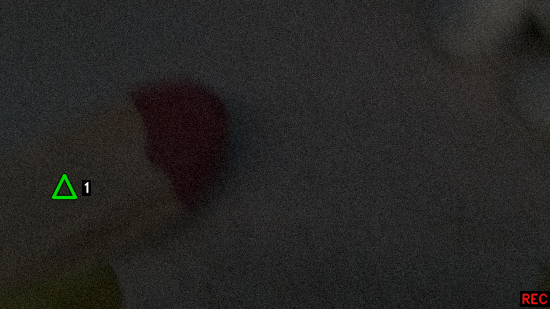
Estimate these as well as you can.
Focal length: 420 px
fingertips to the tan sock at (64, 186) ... 157 millimeters.
